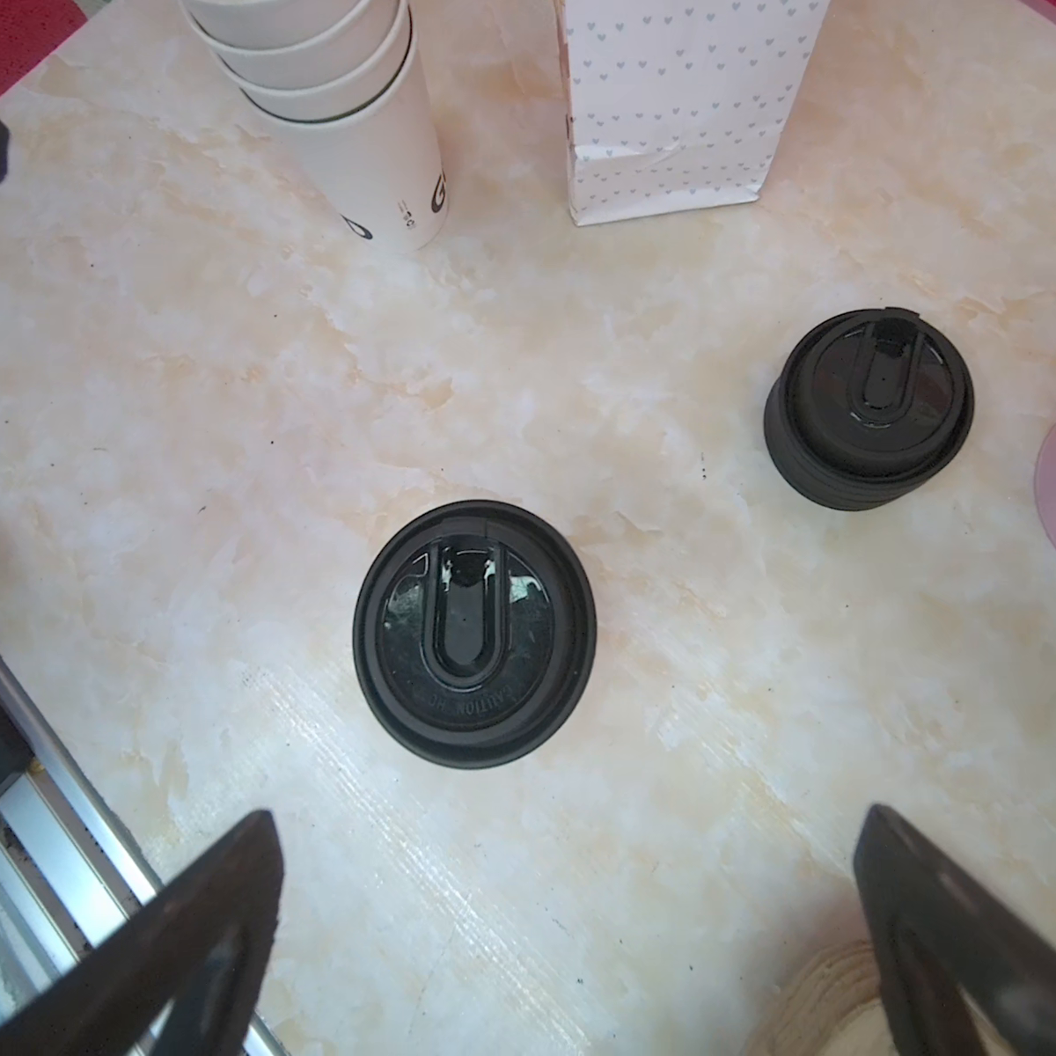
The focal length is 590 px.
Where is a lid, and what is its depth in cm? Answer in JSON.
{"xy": [478, 625], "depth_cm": 19.9}
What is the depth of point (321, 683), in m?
0.323
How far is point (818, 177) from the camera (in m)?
0.367
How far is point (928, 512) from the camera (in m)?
0.326
